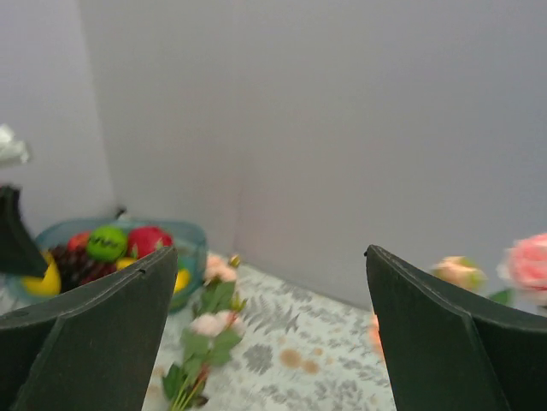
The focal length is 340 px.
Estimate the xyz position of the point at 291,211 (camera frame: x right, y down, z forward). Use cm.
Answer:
(4.0, 0.6, 73.8)

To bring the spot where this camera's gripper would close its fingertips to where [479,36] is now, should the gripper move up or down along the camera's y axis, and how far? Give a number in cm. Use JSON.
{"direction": "up", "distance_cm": 26.0}

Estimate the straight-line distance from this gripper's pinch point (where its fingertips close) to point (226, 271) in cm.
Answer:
59.6

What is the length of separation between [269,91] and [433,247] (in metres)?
0.429

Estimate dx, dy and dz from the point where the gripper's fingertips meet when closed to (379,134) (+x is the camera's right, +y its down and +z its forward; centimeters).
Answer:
(18.5, -14.9, 43.5)

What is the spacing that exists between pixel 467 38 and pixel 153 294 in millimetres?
545

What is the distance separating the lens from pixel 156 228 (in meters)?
0.779

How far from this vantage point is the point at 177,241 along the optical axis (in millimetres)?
797

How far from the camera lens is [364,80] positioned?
55.3 centimetres

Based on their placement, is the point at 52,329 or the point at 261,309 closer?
the point at 52,329

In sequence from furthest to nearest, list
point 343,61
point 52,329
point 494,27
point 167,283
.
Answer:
point 343,61 → point 494,27 → point 167,283 → point 52,329

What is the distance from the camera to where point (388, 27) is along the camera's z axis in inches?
19.85

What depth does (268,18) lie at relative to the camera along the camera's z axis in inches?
22.56

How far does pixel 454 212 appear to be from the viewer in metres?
0.590

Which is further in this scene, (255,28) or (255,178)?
(255,178)

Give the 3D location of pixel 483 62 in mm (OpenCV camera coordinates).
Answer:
(300, -209, 475)

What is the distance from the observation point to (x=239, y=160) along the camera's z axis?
28.94 inches

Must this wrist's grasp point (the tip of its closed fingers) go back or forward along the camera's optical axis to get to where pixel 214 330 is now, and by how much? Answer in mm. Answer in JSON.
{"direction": "forward", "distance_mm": 437}

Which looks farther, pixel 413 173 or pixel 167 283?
pixel 413 173

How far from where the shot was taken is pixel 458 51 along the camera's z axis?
48.1cm

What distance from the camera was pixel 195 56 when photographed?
0.665 m

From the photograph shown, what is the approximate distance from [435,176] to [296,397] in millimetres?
449

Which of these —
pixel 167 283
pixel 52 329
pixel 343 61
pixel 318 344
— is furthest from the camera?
pixel 318 344

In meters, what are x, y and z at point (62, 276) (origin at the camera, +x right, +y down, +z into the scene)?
(-0.416, 0.131, 0.656)

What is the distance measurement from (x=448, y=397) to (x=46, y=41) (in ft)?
2.883

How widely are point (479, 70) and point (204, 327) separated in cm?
58.9

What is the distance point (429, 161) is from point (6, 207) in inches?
24.21
